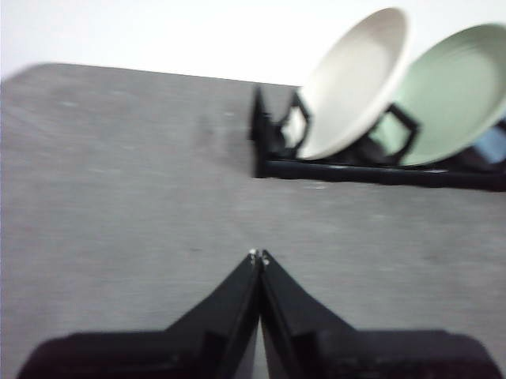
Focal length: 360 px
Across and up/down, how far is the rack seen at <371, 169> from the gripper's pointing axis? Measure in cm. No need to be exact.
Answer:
14 to the right and 6 down
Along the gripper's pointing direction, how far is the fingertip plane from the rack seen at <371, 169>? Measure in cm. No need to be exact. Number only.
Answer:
32
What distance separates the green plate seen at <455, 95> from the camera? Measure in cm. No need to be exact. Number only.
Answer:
46
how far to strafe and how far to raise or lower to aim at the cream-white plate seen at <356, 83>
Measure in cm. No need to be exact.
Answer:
12 to the right and 4 up
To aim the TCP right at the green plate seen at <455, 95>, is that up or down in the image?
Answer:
up
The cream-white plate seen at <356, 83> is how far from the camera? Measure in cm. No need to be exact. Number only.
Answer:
45
